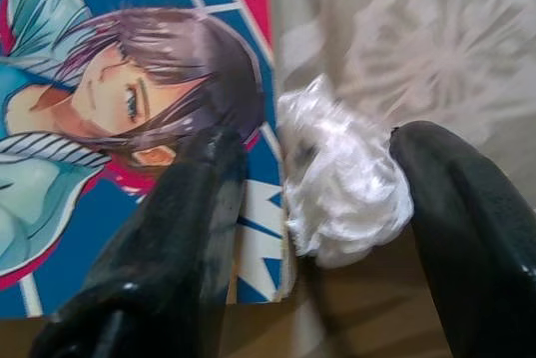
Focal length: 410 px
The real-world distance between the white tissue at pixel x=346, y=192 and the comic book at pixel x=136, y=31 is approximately 2.8 inches.
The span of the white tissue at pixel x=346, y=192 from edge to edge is 1.1 inches.
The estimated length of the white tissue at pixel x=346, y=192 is 1.8 inches.
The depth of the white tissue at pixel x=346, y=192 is 3.5 inches.
